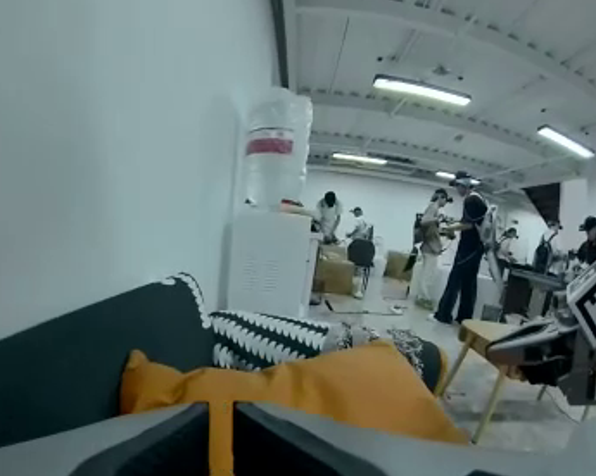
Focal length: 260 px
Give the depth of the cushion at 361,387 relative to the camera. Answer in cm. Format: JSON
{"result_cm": 33.0}
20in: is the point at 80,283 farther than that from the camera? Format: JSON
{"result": false}
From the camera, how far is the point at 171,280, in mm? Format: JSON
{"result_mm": 462}
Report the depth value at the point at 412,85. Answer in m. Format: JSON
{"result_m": 2.858}
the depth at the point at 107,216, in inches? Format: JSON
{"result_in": 11.8}
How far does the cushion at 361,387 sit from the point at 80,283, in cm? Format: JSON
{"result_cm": 39.9}
